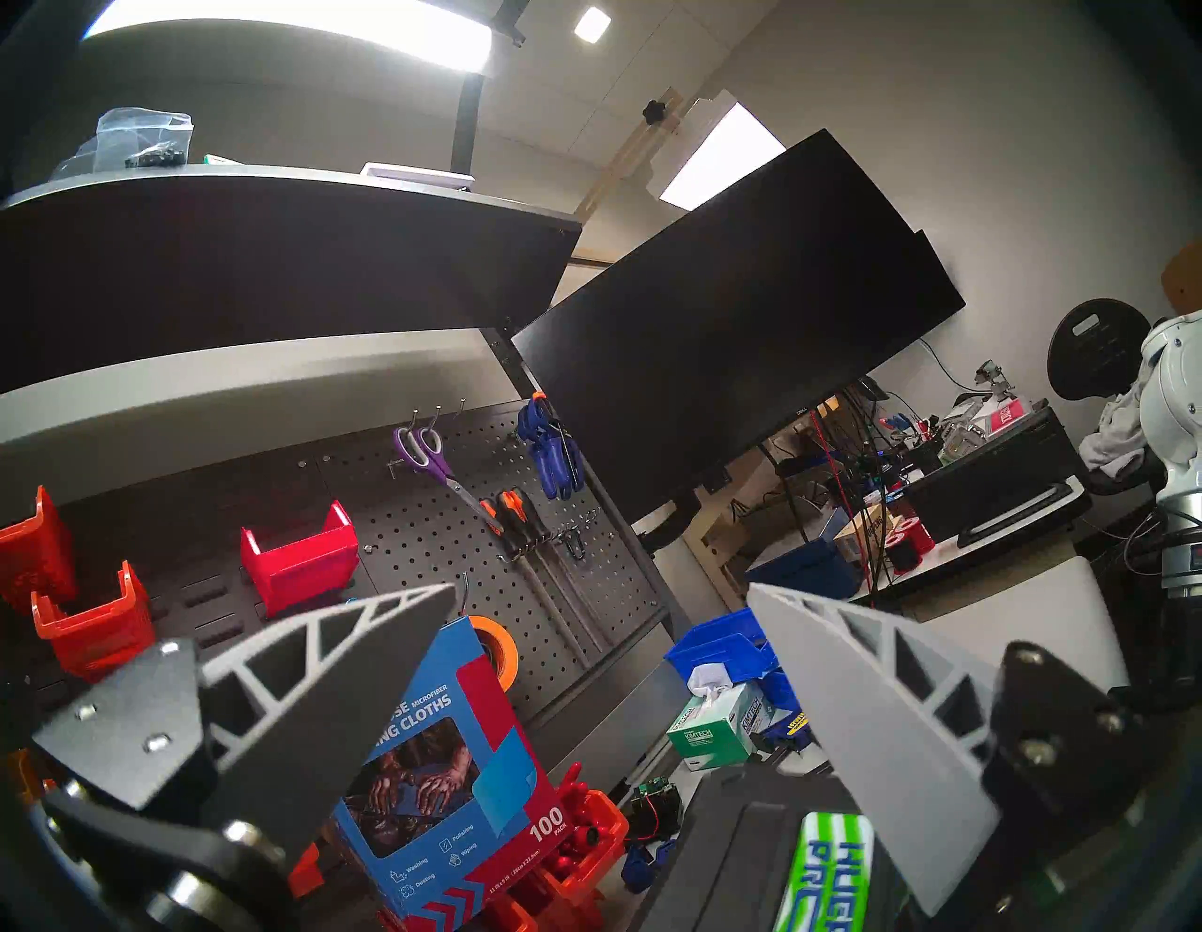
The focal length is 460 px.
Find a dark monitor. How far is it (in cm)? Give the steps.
Location: (735, 339)
Edge pixels: (568, 426), (899, 214)
Size in pixels = √((899 - 568)² + (426 - 214)²) = 393 px
True size ≈ 60.3 cm
Distance from the camera = focal length × true size / size in pixels = 460 × 60.3 / 393 = 70.6 cm
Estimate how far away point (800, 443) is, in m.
1.940
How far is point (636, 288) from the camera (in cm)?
68.6
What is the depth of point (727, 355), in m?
0.665
